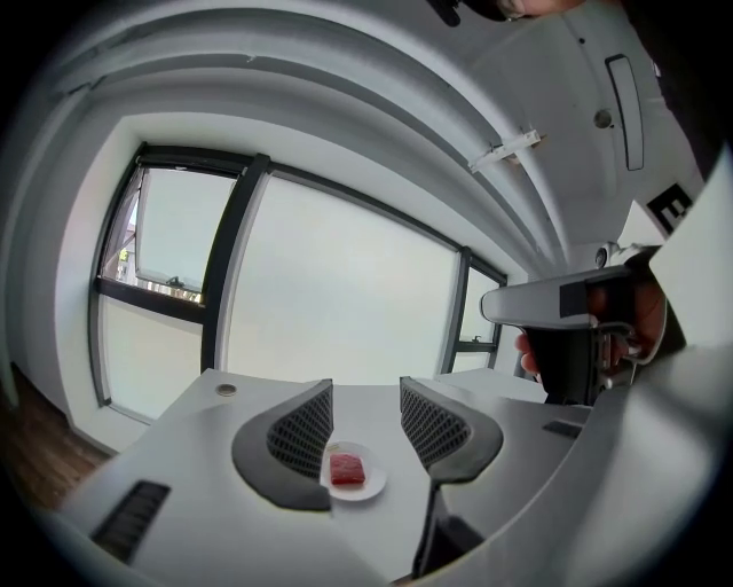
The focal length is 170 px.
Where along the depth axis is pixel (385,263), counting from the camera in centimetres? Round it. Return JSON. -> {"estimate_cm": 112}
How much farther than pixel (275,159) is pixel (375,205) from the camera in centimetres? Round it. Return JSON. -> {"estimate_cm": 28}
is pixel (494,344) nearer to camera compared to pixel (439,368)
Return JSON. -> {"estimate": false}
Is the camera more than 100 cm away from pixel (215,310)? Return JSON. -> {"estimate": false}
Along the viewing direction, how far away is pixel (364,425) in centimetres? Round it. Return JSON. -> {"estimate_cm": 42}
